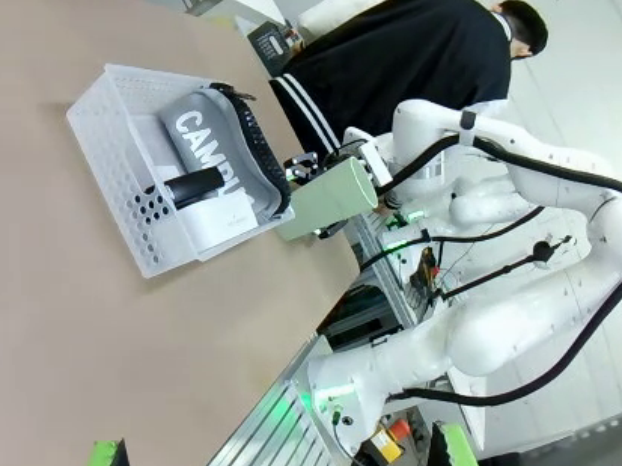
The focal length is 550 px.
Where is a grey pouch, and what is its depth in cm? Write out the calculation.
Location: (213, 127)
Endpoints: (197, 90), (263, 223)
Span in pixels = √((263 - 197)² + (223 - 90)²) = 148 px
Physical span ≈ 18.7 cm
Distance = focal length × physical span / span in pixels = 550 × 18.7 / 148 = 69.5 cm
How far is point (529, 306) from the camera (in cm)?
80.0
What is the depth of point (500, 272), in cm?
268.5
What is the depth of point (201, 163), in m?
0.684
